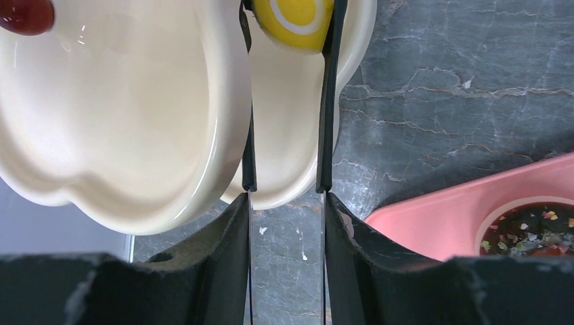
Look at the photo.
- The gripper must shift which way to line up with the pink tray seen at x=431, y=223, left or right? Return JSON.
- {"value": "right"}
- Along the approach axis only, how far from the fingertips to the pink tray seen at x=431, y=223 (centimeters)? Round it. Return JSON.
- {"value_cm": 2}
